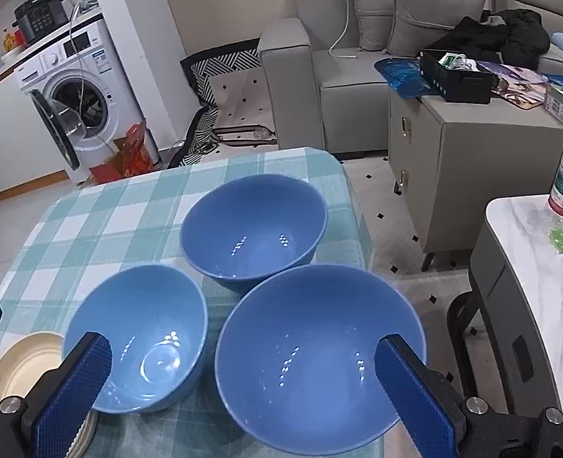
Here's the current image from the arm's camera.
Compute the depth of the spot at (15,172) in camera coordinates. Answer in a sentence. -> Along the camera's viewing axis, the spot at (15,172) is 1.690 metres out.
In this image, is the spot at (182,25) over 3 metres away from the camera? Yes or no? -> no
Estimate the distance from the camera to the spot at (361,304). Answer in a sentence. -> The distance between the lens and the spot at (361,304) is 0.288 metres.
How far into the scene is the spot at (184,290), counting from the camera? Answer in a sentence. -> In this image, the depth of the spot at (184,290) is roughly 0.313 metres.
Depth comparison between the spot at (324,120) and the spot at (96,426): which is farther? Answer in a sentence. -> Measured from the camera, the farther of the spot at (324,120) and the spot at (96,426) is the spot at (324,120).
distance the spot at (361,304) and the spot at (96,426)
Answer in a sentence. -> A string stretched from the spot at (361,304) to the spot at (96,426) would measure 0.325 metres.
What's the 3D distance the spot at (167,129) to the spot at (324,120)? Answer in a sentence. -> distance from the spot at (167,129) to the spot at (324,120) is roughly 0.791 metres
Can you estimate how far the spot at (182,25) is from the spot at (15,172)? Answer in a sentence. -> The real-world distance between the spot at (15,172) and the spot at (182,25) is approximately 1.539 metres.
